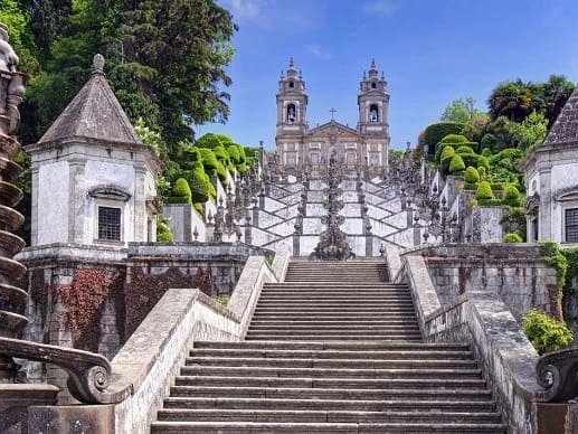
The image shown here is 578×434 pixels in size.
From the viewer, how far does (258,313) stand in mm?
17438

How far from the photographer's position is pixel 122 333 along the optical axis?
24624 mm

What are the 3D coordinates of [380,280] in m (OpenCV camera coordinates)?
(2.55, 1.76, 23.22)

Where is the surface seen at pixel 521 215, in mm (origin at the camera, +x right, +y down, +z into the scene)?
(10037, -72, 35795)

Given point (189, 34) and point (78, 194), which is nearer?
point (78, 194)

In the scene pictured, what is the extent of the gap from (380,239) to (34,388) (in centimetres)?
3108

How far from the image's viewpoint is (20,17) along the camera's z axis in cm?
3819

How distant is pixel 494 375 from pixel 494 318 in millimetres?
961

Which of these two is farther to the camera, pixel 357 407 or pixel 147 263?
pixel 147 263

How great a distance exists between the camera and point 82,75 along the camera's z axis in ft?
113

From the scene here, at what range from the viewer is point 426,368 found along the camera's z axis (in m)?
12.3

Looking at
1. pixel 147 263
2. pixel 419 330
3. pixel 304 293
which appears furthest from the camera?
pixel 147 263

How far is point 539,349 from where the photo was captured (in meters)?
18.5

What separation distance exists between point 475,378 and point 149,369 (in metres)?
4.60

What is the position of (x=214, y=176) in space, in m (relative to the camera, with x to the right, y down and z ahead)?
(-4.43, -2.42, 49.91)

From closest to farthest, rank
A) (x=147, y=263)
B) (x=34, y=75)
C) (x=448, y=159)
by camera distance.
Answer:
(x=147, y=263) < (x=34, y=75) < (x=448, y=159)

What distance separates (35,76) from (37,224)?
465 inches

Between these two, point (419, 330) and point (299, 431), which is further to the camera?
point (419, 330)

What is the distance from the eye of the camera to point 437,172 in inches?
2240

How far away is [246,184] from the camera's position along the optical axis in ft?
192

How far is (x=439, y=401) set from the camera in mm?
11076

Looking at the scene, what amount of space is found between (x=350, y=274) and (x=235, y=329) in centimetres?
892

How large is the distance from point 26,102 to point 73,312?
14795 mm
